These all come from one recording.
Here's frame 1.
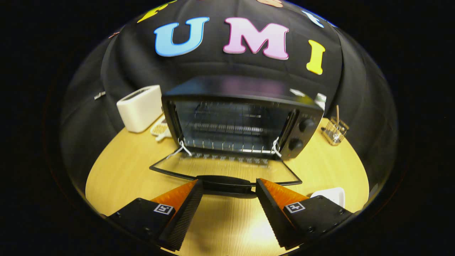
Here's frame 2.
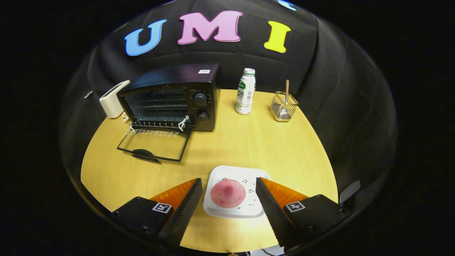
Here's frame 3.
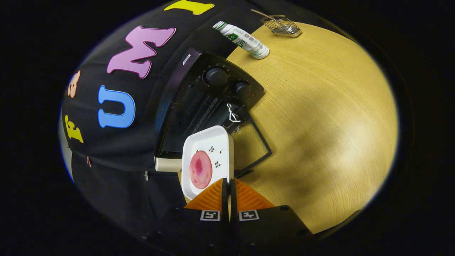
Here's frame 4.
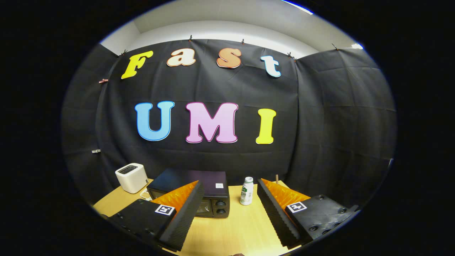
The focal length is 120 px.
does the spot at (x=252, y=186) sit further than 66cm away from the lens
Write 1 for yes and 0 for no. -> 0
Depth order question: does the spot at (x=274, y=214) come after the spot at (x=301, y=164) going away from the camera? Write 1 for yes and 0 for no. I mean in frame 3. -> 0
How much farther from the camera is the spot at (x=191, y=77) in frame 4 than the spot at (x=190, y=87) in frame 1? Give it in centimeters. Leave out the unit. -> 56.1
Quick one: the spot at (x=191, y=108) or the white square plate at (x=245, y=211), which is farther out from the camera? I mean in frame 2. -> spot at (x=191, y=108)
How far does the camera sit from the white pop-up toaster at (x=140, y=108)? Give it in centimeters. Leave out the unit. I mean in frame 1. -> 33.4
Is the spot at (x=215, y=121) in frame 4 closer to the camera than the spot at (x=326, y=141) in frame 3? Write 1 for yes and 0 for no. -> 0
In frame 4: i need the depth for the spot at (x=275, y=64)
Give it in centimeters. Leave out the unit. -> 97.1
